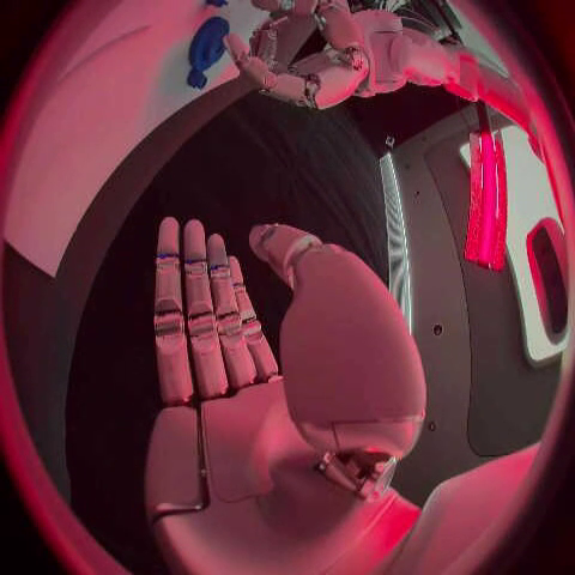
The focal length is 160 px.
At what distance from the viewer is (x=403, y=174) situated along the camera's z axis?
1779 millimetres

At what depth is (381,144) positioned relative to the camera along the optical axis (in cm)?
195.1

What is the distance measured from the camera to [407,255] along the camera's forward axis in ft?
5.19

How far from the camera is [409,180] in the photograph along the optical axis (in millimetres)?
1687
